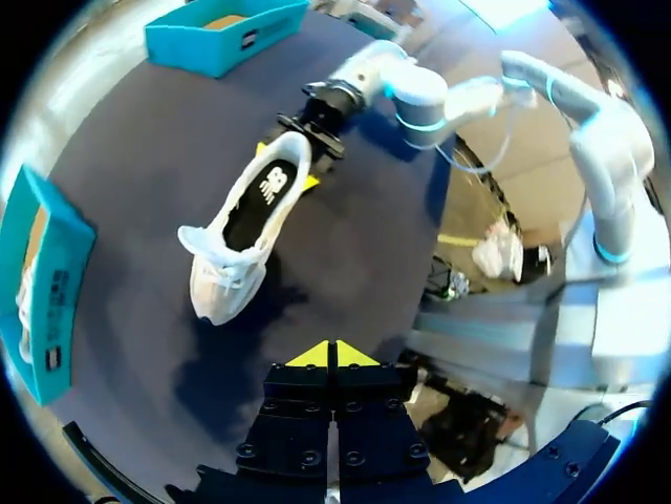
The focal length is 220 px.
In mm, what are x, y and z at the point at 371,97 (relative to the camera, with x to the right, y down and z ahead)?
(66, -280, 311)

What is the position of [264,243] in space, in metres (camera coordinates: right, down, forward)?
(-0.082, -0.017, 0.254)

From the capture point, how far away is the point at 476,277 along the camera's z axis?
5.605ft

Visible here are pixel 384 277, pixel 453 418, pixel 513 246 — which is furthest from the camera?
pixel 513 246

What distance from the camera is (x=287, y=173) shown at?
326mm

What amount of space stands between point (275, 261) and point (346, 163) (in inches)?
9.50

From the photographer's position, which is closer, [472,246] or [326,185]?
[326,185]

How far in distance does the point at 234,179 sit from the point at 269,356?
0.302 meters

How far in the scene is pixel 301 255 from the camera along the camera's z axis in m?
0.365

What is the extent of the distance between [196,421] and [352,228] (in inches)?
18.44

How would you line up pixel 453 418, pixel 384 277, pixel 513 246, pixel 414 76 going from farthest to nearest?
pixel 513 246 > pixel 453 418 > pixel 384 277 > pixel 414 76

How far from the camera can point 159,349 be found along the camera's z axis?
255 millimetres

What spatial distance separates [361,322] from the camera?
0.391 metres

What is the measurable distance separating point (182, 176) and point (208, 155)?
0.059 meters

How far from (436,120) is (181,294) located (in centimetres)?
53.2

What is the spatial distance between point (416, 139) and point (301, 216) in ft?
0.923

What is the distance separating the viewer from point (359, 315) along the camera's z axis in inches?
15.39

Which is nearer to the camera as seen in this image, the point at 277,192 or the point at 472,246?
the point at 277,192

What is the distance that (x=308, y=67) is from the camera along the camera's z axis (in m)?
0.419

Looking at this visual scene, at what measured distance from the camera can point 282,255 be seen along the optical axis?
13.90 inches

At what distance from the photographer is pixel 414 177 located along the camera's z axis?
48.6 cm

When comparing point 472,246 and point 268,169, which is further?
point 472,246

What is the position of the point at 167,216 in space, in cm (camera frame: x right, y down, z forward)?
(-27.4, -6.6, 28.5)
